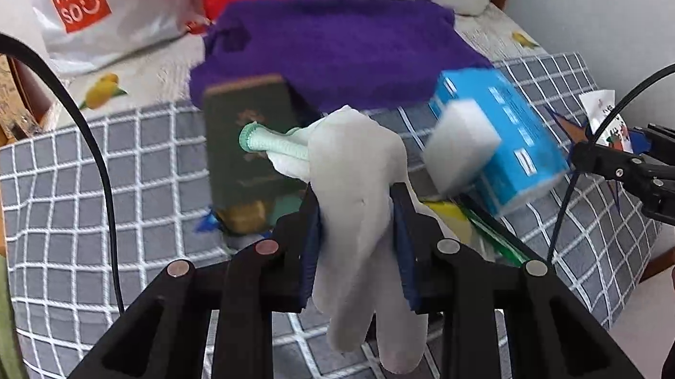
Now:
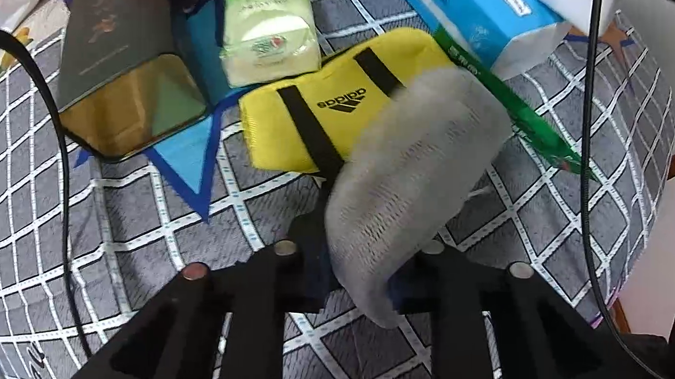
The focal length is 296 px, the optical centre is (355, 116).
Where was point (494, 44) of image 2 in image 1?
[507, 193]
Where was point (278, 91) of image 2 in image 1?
hidden
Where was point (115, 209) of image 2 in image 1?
hidden
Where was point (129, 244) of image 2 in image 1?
hidden
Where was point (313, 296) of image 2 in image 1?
on the gripper
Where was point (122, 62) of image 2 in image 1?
[279, 184]
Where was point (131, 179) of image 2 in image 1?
hidden
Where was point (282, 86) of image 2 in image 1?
hidden
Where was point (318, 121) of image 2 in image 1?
hidden
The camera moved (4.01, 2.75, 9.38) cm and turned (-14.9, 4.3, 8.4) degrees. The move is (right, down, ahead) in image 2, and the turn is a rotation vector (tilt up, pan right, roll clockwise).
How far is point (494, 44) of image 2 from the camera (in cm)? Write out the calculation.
Match in image 1: (507, 193)
Lens distortion: too large to triangulate
Estimated depth ~ 15.1 cm
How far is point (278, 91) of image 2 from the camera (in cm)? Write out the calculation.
Match in image 1: hidden, so can't triangulate
Estimated depth ~ 15.0 cm
